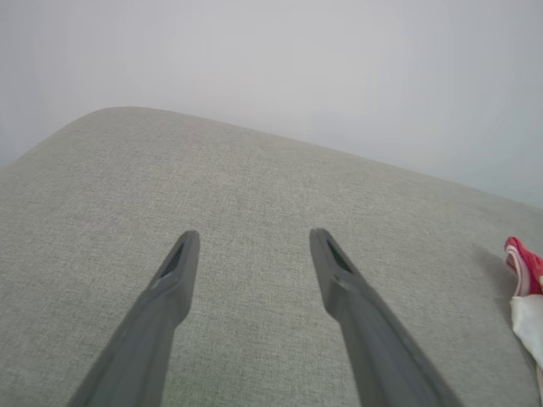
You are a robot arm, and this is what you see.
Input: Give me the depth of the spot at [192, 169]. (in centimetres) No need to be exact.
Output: Around 30 centimetres
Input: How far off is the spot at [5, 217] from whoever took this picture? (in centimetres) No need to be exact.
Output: Around 22 centimetres
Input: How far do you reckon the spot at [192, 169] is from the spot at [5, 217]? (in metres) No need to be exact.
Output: Around 0.17 metres
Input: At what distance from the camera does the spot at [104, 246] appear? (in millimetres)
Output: Around 213 millimetres
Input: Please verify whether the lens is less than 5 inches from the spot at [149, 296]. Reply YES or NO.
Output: YES
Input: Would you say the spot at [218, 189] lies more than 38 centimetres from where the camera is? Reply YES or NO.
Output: NO
